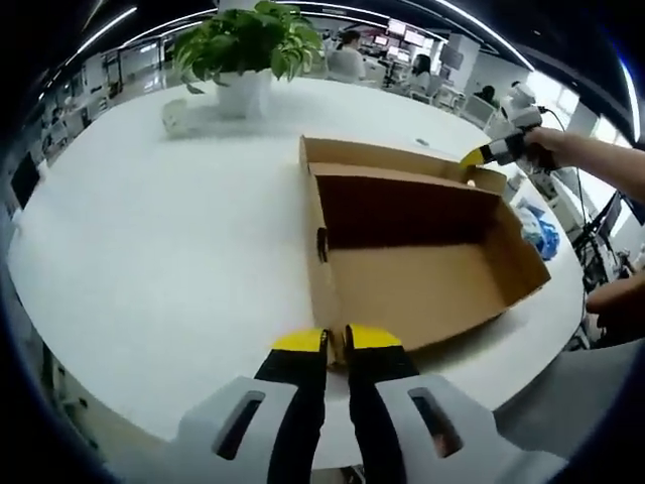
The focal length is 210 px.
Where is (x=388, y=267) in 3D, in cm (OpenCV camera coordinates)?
(6.6, 3.9, 24.2)

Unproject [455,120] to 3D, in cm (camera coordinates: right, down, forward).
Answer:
(63.1, -58.5, 84.9)

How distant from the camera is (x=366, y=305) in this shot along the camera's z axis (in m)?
0.21

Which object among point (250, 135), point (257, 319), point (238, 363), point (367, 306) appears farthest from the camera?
point (250, 135)

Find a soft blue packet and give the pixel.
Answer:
[534,227]

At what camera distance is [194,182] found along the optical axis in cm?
28.3

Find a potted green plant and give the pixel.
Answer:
[242,45]

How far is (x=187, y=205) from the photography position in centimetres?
25.3

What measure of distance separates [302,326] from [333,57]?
8.487ft

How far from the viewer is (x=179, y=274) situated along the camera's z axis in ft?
0.64

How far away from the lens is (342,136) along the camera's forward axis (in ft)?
1.43

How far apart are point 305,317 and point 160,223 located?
0.24 metres

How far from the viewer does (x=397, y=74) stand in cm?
258.8

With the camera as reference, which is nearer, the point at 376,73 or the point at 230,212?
the point at 230,212

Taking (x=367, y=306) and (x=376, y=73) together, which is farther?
(x=376, y=73)

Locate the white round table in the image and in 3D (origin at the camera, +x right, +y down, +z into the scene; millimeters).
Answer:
(151, 252), at (-229, 23, 199)

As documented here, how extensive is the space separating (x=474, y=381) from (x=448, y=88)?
14.015ft

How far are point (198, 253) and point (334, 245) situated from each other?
0.534 ft

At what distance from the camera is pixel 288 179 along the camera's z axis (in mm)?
315

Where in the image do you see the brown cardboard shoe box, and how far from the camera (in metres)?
(423, 272), 0.245 metres

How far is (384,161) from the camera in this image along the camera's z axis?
0.36 m
